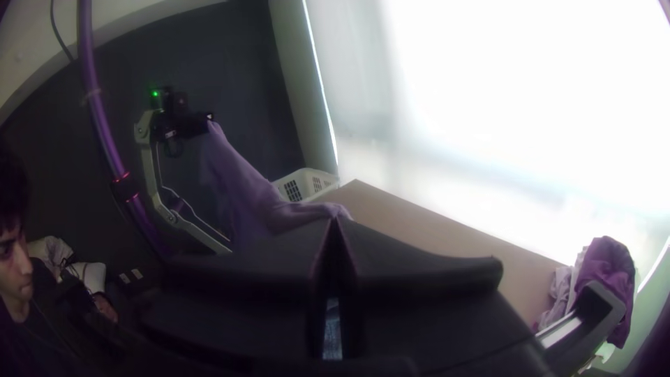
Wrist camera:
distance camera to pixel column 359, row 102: 1.22 m
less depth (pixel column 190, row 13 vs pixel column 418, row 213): pixel column 418, row 213
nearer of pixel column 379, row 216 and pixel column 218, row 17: pixel column 379, row 216
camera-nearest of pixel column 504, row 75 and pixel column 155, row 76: pixel column 504, row 75
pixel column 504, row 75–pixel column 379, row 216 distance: 0.69 m
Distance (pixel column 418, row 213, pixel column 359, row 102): 0.65 m
